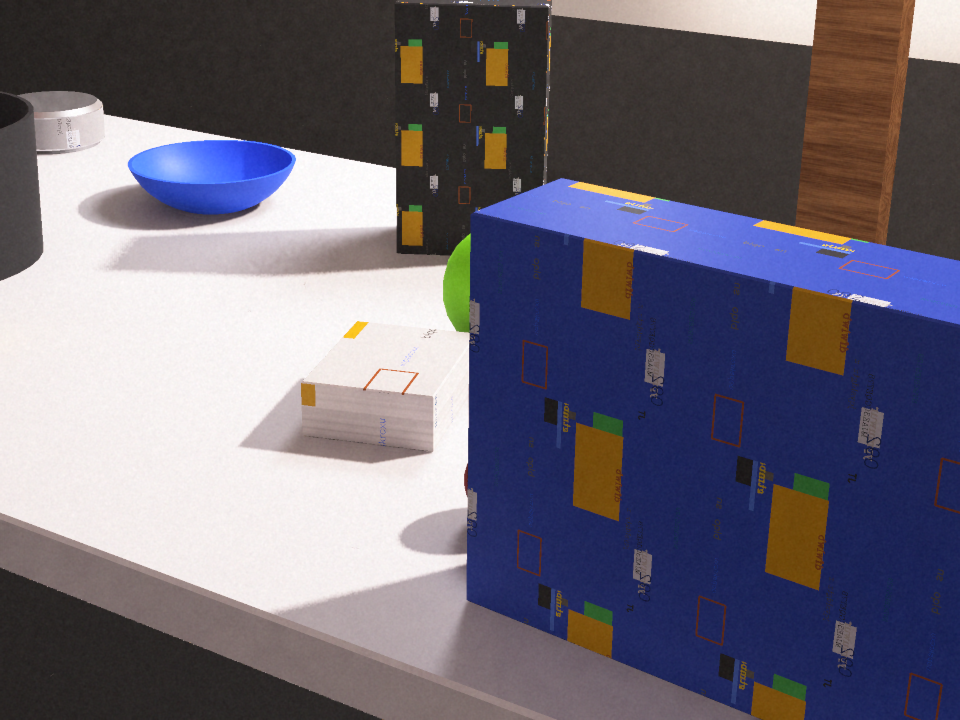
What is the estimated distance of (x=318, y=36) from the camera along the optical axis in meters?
5.275

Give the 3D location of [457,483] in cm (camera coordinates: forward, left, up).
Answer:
(71.8, 1.1, -5.8)

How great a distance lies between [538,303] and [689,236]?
60mm

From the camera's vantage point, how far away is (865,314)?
476 millimetres

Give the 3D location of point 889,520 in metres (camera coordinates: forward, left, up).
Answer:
(0.493, -0.132, -0.052)

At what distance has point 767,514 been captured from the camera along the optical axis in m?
0.521

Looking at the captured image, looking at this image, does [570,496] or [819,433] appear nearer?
[819,433]

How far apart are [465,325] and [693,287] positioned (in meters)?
0.333

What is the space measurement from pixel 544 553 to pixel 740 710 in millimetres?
94

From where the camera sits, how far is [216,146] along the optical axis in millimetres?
1167

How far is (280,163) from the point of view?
1.143m

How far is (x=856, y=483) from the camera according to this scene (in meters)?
0.496

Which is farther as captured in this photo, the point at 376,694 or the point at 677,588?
the point at 376,694

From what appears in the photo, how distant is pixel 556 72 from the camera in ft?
15.690

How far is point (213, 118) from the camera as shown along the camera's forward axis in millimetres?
4173

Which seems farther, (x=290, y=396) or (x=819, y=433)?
(x=290, y=396)

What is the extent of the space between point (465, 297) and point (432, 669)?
11.45 inches

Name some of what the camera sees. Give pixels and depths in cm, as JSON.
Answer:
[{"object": "box", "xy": [467, 113], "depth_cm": 98.5}, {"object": "can", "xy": [66, 121], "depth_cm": 123.8}]
